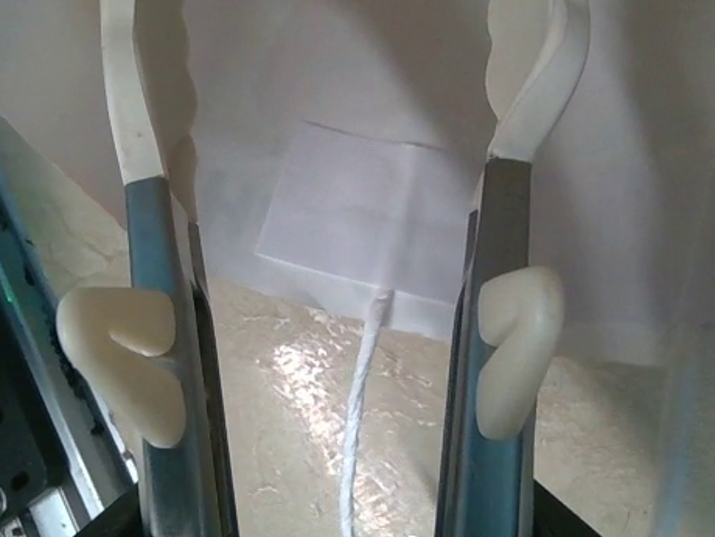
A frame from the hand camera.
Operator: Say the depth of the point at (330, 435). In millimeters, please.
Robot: roughly 217 mm
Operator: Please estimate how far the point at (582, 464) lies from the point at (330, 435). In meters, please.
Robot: roughly 0.084 m
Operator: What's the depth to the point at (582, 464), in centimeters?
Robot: roughly 18.9 cm
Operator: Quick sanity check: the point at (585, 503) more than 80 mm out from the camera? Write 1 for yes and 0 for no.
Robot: 1
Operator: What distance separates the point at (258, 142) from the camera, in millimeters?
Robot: roughly 232 mm
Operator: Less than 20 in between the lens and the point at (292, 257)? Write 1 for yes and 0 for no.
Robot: 1
